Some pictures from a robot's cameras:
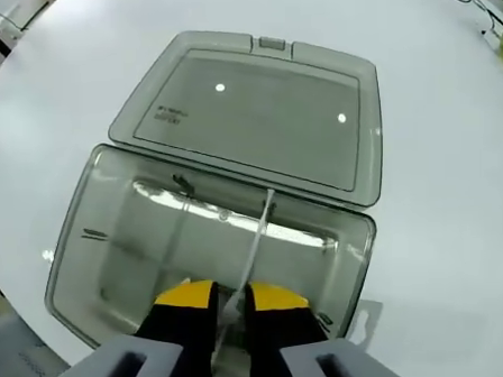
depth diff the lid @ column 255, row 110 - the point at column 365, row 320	53 mm
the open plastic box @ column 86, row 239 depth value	124 mm
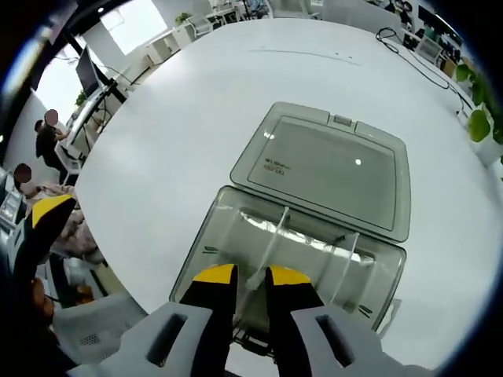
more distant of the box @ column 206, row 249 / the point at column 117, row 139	The point at column 117, row 139
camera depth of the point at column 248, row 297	135 mm
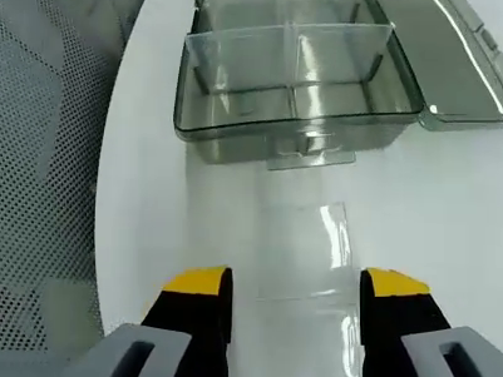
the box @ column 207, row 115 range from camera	158 mm
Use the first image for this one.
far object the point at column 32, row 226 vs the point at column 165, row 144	The point at column 32, row 226
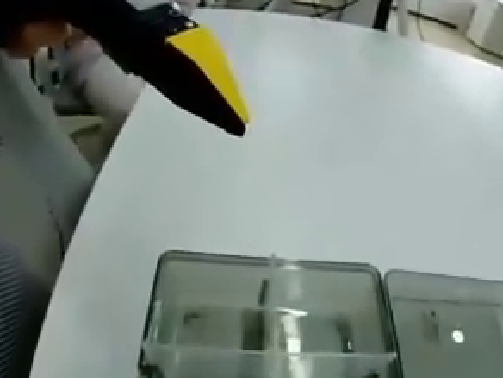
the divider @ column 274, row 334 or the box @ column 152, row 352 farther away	The divider
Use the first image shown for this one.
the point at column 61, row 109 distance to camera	194 mm
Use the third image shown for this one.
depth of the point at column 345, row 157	103 mm
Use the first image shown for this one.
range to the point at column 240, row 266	141 mm
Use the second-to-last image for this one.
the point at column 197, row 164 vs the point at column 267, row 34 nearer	The point at column 267, row 34
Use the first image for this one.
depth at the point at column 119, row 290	138 mm
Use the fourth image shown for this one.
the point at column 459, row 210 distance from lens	294 mm
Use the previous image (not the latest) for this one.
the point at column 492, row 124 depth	104 mm
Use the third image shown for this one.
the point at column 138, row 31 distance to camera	197 mm
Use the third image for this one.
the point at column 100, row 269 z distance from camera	146 mm
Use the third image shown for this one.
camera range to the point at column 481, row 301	109 mm
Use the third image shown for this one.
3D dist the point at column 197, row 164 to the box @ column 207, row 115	31 mm
